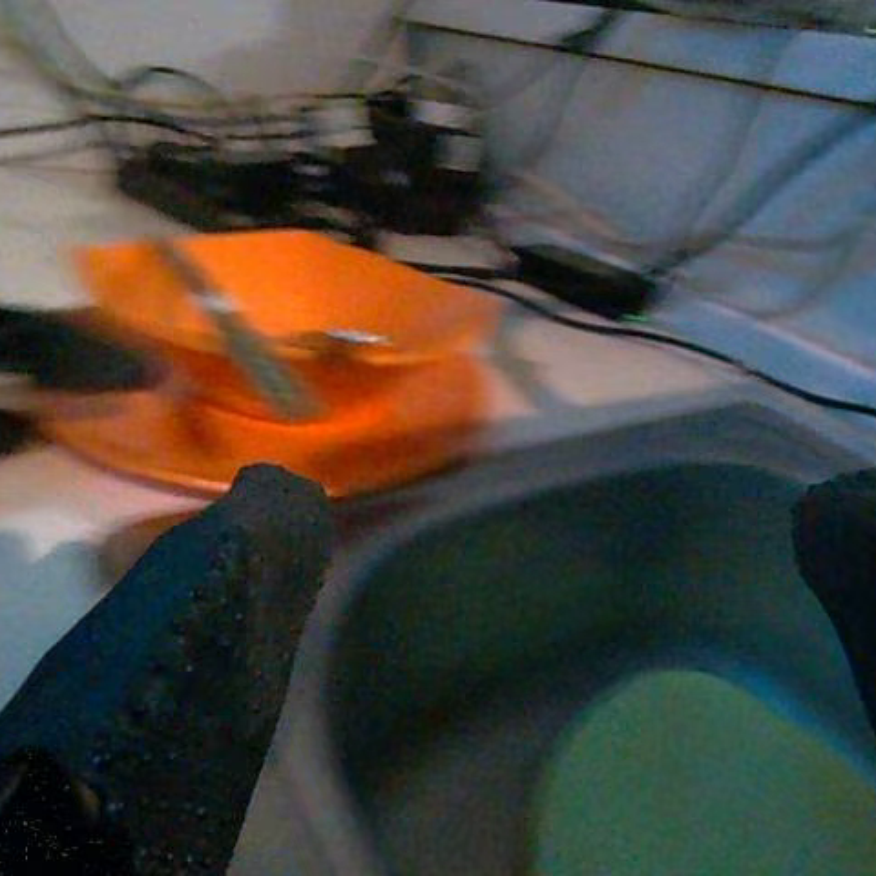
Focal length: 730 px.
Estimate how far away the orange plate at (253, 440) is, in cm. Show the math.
Real size ≈ 19.1 cm
Endpoints: (88, 457), (482, 417)
Size in pixels = √((482 - 88)² + (457 - 417)²) = 396 px
Distance = focal length · real size / size in pixels = 730 · 19.1 / 396 = 35.2 cm
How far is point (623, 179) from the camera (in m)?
0.636
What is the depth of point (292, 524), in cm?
8.8
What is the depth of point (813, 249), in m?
0.508
